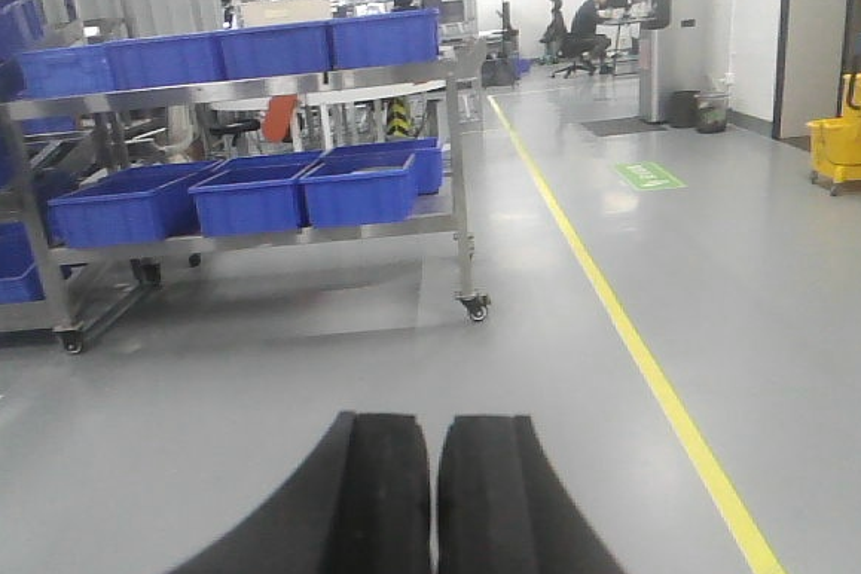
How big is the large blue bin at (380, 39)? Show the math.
Real span ~ 34.0 cm
Endpoints: (332, 44), (438, 34)
Span in pixels = sqrt((438 - 332)**2 + (44 - 34)**2) = 106 px
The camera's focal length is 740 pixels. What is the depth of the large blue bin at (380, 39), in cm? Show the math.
Depth = focal length * real span / span in pixels = 740 * 34.0 / 106 = 237.4 cm
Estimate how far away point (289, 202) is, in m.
2.375
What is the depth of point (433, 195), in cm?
269.5
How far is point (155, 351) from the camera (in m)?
2.587
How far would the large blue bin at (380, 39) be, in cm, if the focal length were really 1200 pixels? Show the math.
Depth = focal length * real span / span in pixels = 1200 * 34.0 / 106 = 384.9 cm
